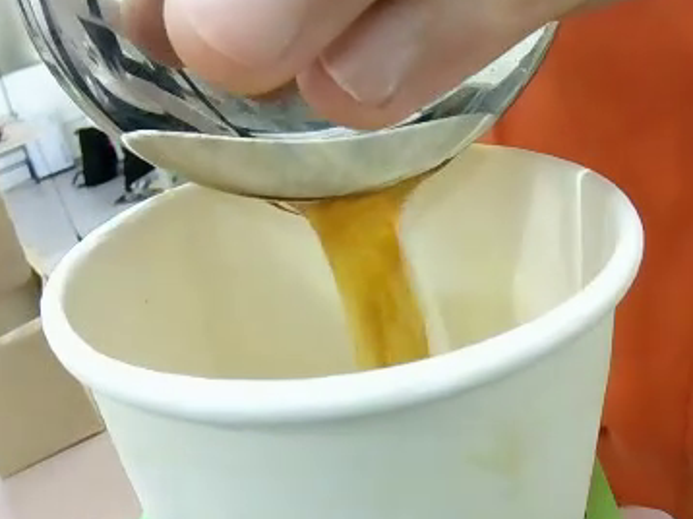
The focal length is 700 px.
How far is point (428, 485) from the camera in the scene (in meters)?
0.069

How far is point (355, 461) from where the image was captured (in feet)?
0.218

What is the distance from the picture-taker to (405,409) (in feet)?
0.209

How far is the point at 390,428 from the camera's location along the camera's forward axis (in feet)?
0.212

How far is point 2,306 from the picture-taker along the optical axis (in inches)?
19.14

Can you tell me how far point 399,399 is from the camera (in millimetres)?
62

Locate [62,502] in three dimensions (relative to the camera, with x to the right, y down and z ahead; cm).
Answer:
(-16.9, 14.4, 37.9)

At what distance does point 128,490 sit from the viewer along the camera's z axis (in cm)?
37.8

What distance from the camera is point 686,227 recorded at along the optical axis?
9.49 inches
